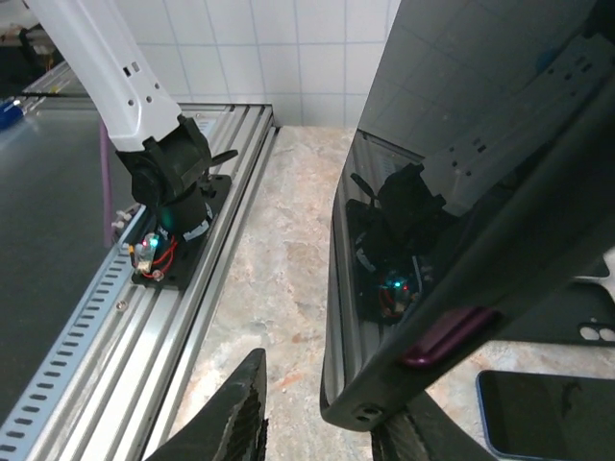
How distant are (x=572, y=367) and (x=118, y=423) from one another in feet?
1.39

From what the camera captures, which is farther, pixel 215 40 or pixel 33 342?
pixel 215 40

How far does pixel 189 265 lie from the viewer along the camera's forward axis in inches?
17.63

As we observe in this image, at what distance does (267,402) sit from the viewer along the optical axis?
34.4 cm

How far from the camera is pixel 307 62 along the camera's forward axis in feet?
2.09

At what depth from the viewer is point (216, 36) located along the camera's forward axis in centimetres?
62.3

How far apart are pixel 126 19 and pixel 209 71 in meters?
0.15

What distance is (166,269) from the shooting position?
1.460ft

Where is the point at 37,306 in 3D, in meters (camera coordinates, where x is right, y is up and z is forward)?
(-0.318, -0.088, 0.432)

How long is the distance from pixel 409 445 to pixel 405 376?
1.1 cm

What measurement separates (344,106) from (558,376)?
52.6 centimetres

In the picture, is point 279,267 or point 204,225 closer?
point 279,267

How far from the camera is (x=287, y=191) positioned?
541 millimetres

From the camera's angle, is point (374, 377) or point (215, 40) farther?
point (215, 40)

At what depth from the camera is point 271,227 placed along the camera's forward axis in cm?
49.5

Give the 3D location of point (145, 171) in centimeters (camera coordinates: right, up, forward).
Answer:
(-17.1, 6.2, 38.8)

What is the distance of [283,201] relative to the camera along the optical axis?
20.76 inches

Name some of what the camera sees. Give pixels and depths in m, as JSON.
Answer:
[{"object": "dark phone case", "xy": [384, 379], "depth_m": 0.070}, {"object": "purple side button", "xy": [447, 338], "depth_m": 0.060}, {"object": "blue-edged phone", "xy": [548, 414], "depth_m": 0.316}]
